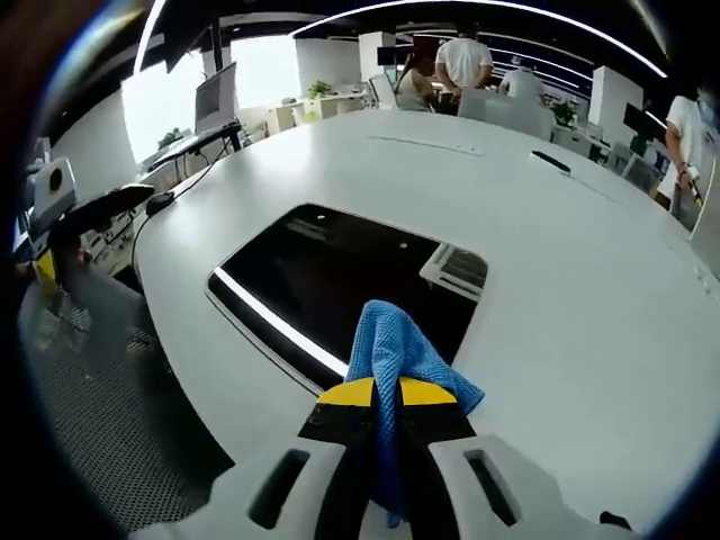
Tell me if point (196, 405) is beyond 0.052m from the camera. Yes.
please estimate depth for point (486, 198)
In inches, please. 10.9in.
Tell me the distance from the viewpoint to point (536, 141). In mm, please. 627mm.
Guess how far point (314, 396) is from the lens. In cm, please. 12.5cm.
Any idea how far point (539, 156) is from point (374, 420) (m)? 0.661m.
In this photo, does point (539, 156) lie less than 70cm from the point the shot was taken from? Yes.
